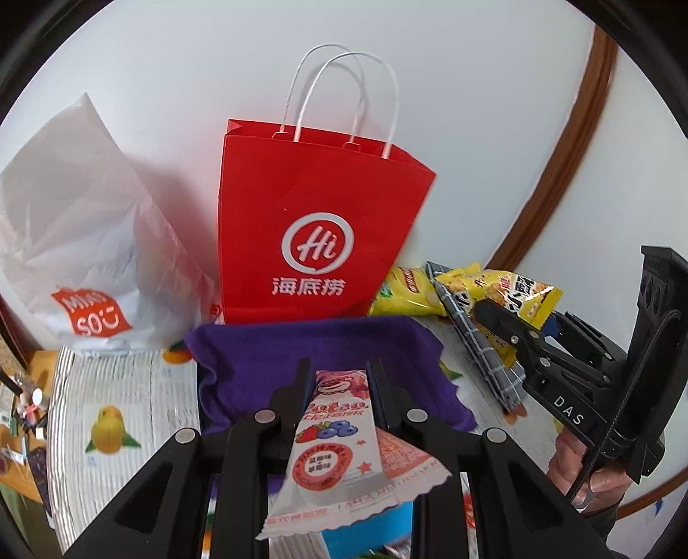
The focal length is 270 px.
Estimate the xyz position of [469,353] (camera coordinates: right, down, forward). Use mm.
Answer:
(250, 104, 457)

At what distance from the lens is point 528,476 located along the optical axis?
44 mm

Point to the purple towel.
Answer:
(311, 353)

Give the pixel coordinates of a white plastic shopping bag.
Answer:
[82,254]

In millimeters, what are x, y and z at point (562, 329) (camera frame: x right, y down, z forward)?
(170, 23, 146)

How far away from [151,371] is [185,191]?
24.0cm

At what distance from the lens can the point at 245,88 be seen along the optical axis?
21.5 cm

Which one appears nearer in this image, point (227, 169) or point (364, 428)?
point (364, 428)

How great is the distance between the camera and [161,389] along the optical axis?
262 mm

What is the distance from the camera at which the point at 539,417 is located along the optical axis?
14.70 inches

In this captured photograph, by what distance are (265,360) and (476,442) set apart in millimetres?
308

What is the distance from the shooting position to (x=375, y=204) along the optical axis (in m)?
0.277

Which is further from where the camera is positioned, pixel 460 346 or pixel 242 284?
pixel 460 346

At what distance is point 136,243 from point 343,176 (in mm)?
210

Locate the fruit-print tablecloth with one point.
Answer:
[108, 413]

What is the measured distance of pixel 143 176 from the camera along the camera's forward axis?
239 millimetres

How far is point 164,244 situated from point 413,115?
0.368 meters

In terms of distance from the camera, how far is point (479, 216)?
1.687 ft

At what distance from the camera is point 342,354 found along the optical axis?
0.378 meters

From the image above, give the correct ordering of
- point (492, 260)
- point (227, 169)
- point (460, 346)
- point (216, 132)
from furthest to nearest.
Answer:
point (492, 260) > point (460, 346) > point (216, 132) > point (227, 169)
